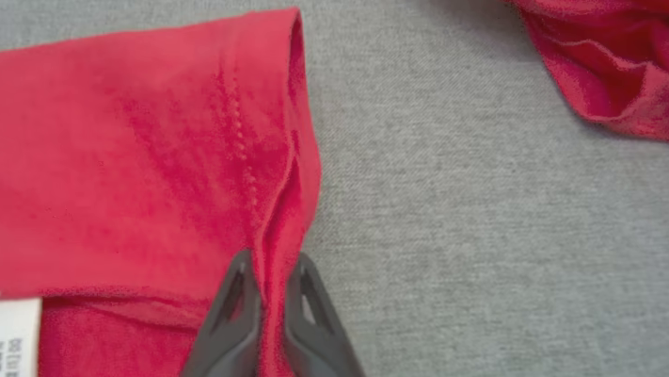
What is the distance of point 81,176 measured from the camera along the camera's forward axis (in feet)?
0.375

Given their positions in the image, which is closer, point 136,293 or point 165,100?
point 136,293

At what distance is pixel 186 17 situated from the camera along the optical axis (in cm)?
16.7

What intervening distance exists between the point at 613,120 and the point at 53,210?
158 millimetres

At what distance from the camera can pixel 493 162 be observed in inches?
5.73

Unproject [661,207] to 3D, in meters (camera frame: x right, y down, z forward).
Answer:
(0.091, 0.006, 0.145)

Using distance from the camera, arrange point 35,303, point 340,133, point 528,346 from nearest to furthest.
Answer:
1. point 35,303
2. point 528,346
3. point 340,133

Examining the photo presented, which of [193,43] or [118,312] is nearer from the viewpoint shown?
[118,312]

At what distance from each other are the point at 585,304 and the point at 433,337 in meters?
0.040

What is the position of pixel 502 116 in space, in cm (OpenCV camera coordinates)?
(5.1, -2.2, 15.7)

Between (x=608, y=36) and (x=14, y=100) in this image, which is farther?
(x=608, y=36)

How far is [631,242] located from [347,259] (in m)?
0.077

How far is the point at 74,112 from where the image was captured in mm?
124

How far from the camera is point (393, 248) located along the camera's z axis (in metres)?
0.125

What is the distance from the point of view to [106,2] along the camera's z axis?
167mm

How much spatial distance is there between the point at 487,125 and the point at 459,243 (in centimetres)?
4.3

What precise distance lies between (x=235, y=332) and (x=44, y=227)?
6.6 cm

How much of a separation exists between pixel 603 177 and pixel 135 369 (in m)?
0.138

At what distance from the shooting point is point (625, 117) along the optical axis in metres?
0.148

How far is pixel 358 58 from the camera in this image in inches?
6.44

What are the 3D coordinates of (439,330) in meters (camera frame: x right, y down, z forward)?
(0.025, 0.034, 0.115)

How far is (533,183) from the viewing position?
14.3 centimetres

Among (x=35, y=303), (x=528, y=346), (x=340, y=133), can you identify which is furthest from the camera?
(x=340, y=133)
